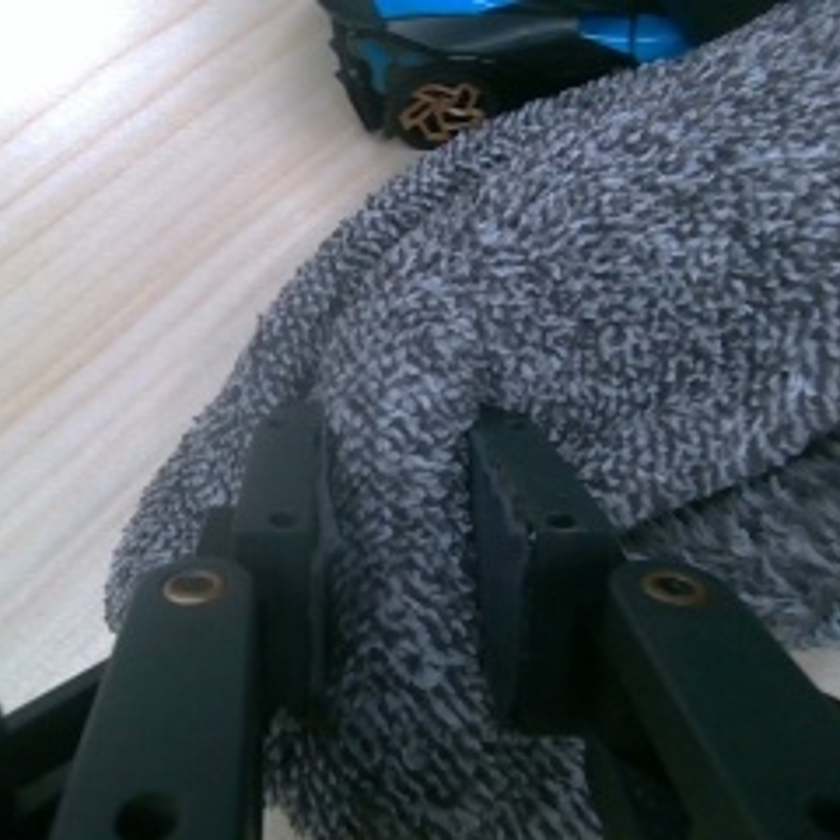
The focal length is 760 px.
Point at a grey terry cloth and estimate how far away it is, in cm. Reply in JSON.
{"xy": [719, 267], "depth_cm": 8.0}
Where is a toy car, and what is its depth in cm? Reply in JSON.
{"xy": [449, 61], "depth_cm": 13.7}
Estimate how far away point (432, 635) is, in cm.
7.7
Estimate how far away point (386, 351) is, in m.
0.09
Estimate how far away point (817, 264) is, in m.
0.08
